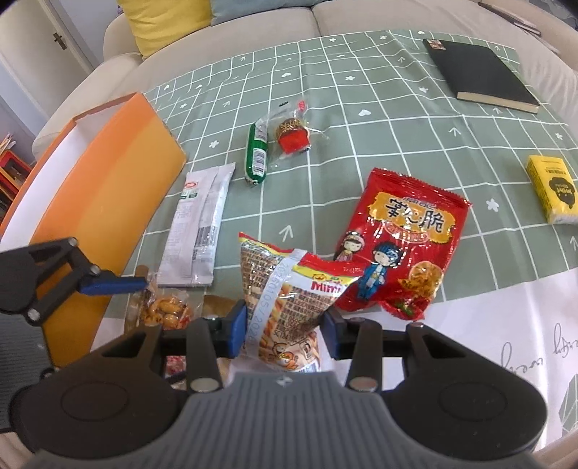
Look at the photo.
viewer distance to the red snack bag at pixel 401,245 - 7 in.
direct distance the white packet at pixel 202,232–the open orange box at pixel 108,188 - 4 in.
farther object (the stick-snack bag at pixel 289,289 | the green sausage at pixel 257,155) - The green sausage.
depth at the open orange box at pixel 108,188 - 9 in.
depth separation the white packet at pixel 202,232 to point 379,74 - 3 in.
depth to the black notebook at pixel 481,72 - 10 in.
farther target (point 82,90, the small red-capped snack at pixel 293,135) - Point 82,90.
